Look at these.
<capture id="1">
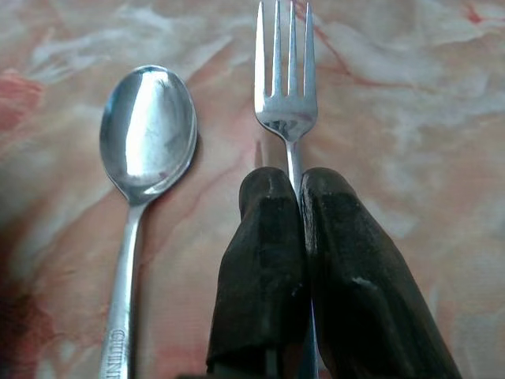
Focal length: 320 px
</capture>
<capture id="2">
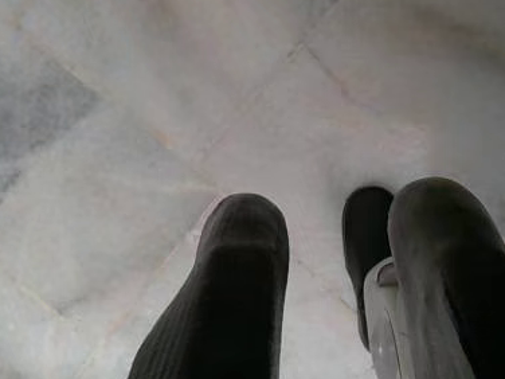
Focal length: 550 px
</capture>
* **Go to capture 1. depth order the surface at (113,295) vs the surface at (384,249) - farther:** The surface at (113,295).
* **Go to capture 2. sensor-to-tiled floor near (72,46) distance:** 67 centimeters.
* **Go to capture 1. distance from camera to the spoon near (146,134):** 12 centimeters.
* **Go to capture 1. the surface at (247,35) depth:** 18 centimeters.
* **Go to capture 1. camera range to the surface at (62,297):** 11 centimeters.
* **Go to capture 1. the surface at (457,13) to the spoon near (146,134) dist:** 20 centimeters.
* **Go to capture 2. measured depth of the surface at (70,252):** 69 centimeters.
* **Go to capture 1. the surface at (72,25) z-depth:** 19 centimeters.
